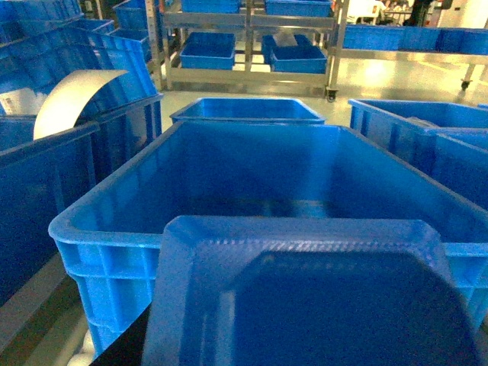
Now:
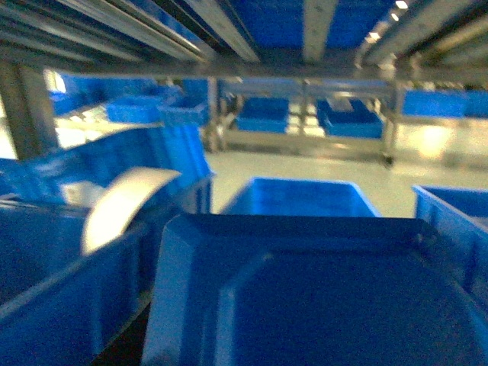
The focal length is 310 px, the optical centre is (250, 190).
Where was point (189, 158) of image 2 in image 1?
[134, 75]
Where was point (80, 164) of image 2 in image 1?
[13, 68]
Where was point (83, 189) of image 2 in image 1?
[22, 97]
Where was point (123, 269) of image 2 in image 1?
[79, 165]
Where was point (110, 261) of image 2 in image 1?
[66, 152]
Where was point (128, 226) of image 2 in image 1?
[79, 123]
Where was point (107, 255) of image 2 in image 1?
[63, 144]
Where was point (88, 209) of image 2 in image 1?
[33, 115]
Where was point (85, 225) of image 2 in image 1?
[31, 127]
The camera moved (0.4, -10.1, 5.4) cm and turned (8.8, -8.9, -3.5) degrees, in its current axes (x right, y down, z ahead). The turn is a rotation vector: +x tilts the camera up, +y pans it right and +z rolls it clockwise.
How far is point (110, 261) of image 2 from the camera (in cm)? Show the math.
In image 1: (66, 152)
Lens distortion: small
Without the rotation = (66, 152) rotated by (-8.8, 8.9, 3.5) degrees = (128, 192)
Parallax in y = 192 - 261 = -69 px
Pixels from centre = 192 - 190 = 2 px
Depth = (focal length * move down - pixels from centre * move ahead) / parallax = (310 * (-10.1) - 2 * 5.4) / (-69) = (-3131 - 10.8) / (-69) = -3141.8 / (-69) = 45.5 cm
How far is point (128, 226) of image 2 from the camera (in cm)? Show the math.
In image 1: (79, 123)
Lens distortion: small
Without the rotation = (79, 123) rotated by (-8.8, 8.9, 3.5) degrees = (143, 167)
Parallax in y = 167 - 226 = -59 px
Pixels from centre = 167 - 190 = -23 px
Depth = (focal length * move down - pixels from centre * move ahead) / parallax = (310 * (-10.1) - (-23) * 5.4) / (-59) = (-3131 - (-124.2)) / (-59) = -3006.8 / (-59) = 51.0 cm
